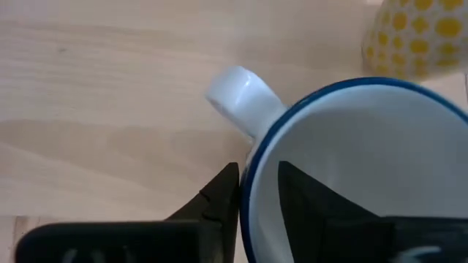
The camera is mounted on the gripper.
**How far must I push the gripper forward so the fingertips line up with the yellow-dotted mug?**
2.7 in.

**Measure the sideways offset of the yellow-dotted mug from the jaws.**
4.1 in to the right.

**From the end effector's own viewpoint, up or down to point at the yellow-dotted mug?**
Up.

